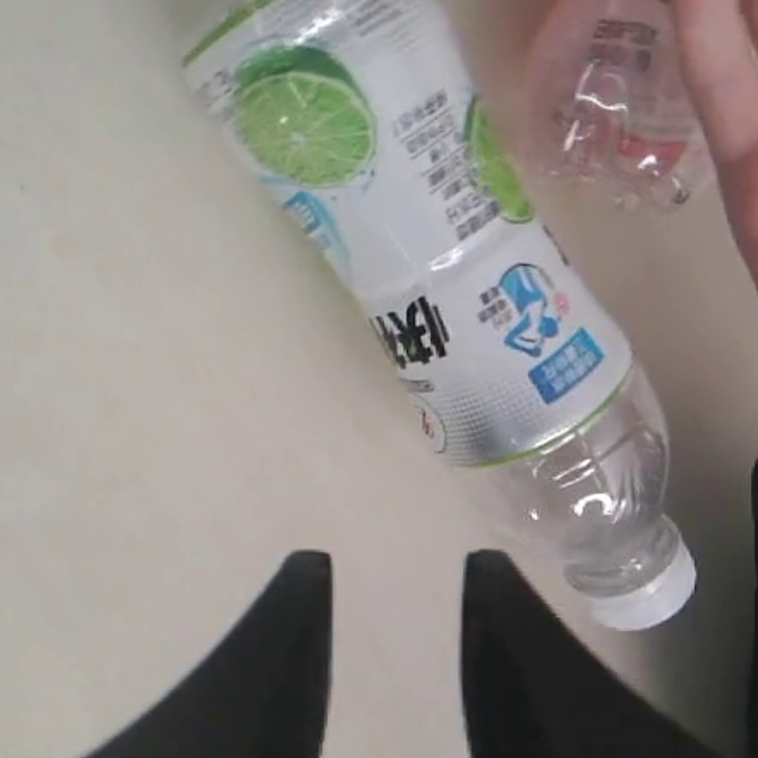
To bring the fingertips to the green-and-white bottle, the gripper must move 0.010 meters right, 0.017 meters up and 0.117 meters forward.
